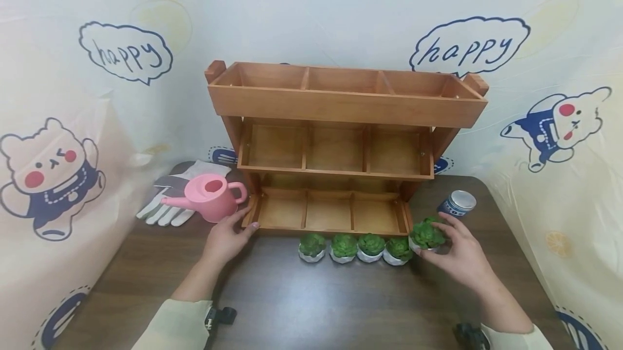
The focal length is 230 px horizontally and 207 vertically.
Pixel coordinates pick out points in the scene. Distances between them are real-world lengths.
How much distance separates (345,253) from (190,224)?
423mm

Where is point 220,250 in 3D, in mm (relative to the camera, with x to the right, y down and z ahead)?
(-199, 170, 459)

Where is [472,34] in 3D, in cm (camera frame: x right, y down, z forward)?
(25.5, -26.2, 38.3)

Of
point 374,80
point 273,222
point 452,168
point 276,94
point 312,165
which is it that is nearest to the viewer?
point 276,94

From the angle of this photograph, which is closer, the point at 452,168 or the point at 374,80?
the point at 374,80

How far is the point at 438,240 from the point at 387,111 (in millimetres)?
334

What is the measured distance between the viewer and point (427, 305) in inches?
19.66

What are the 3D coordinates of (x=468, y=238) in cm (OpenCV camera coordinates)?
(28.2, 13.5, 43.4)

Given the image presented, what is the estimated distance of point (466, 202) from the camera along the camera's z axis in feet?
1.91

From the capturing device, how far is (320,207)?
2.207 ft

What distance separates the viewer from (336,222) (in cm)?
62.4

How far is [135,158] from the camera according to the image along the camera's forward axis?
611 mm

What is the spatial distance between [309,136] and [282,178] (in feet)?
0.79

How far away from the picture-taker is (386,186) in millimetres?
721

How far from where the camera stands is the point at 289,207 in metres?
0.66

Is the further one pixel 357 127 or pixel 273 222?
pixel 273 222

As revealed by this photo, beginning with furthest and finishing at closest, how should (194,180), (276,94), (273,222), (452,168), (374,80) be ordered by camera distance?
(452,168) → (273,222) → (194,180) → (374,80) → (276,94)

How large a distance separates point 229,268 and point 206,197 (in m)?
0.19

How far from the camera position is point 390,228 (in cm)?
61.3

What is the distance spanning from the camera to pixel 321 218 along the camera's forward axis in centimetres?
63.5

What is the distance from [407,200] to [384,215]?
77 millimetres

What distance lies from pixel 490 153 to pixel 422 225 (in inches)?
14.83
